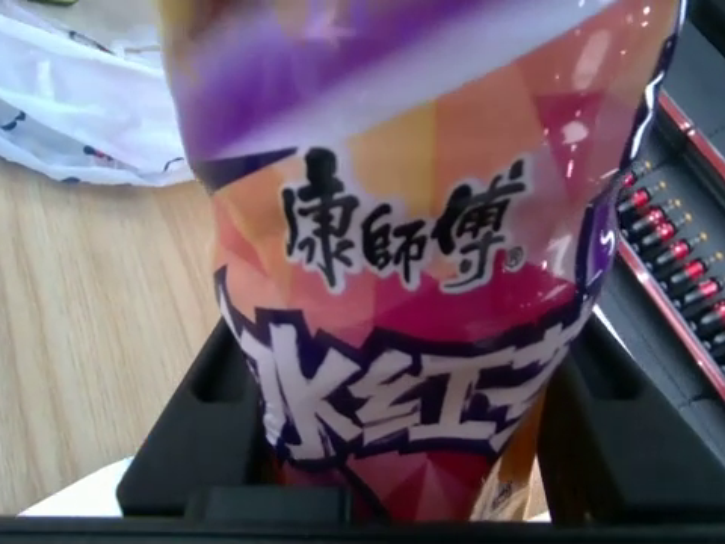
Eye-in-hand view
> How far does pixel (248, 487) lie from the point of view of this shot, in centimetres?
approximately 6.3cm
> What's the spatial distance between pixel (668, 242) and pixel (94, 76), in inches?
approximately 65.1in
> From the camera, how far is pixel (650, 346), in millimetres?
approximately 1567mm
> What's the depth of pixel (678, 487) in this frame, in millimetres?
approximately 67mm
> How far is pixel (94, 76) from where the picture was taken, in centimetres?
approximately 23.0cm
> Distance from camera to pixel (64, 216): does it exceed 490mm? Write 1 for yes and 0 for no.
0
